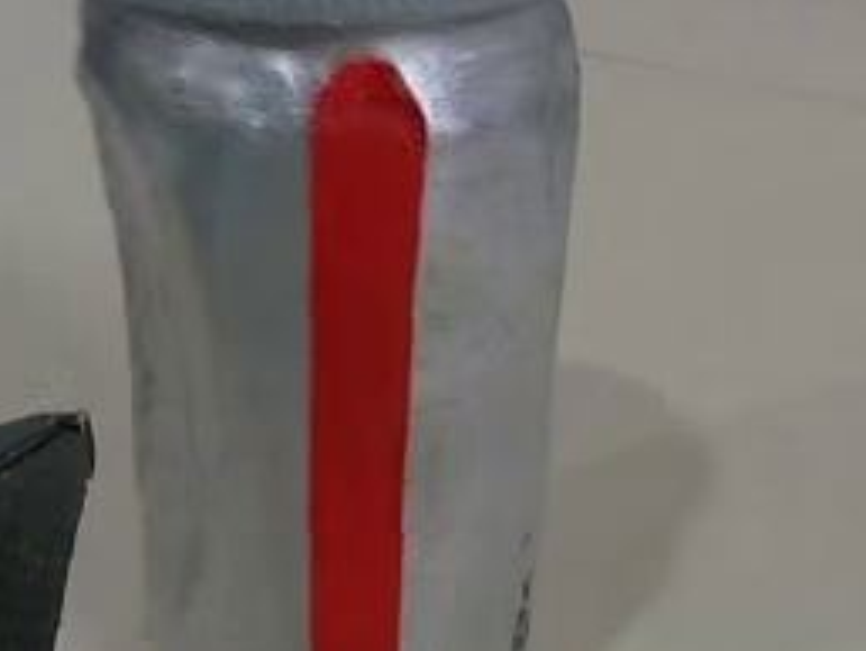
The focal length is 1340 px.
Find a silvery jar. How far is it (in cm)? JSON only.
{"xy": [335, 440], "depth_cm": 14.0}
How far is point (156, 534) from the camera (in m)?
0.16
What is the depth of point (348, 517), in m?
0.15
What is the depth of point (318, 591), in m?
0.15
